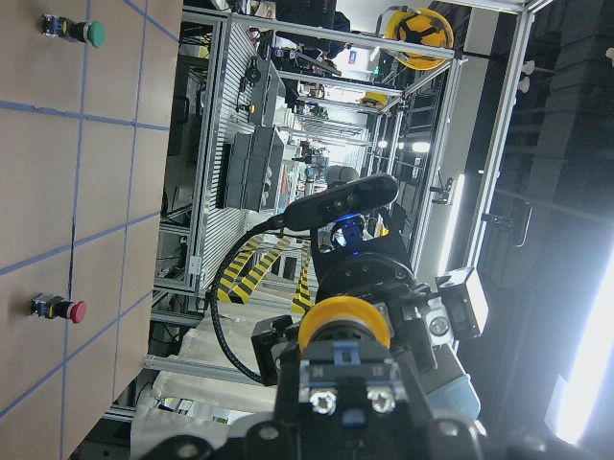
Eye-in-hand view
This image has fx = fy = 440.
Question: whether the cap @ (343, 306) is farther from the viewer than the surface at (283, 410)
Answer yes or no.
Answer: Yes

Question: Compare the depth of the surface at (127, 205) and the surface at (244, 117). Which is farther?
Answer: The surface at (244, 117)

Question: Is the surface at (254, 51) less than 400 centimetres away from where the picture was taken? Answer yes or no.
Answer: Yes

Question: In the actual world, the surface at (278, 319) is how far from the cap @ (343, 306) (cm)?
Answer: 9.1 centimetres

Question: Roughly how far is the surface at (127, 205) from the surface at (118, 353) in the actual scene (cm)?
Answer: 40.2 centimetres

Question: Pick the farther one: the surface at (118, 353) or the surface at (85, 245).
Answer: The surface at (118, 353)

Question: how far is the surface at (283, 410) from the surface at (254, 51) in real life
Measure in cm.
Answer: 232.2 centimetres

Question: Looking at this photo, what's the depth of the surface at (278, 319) (cm)?
Answer: 27.4 centimetres

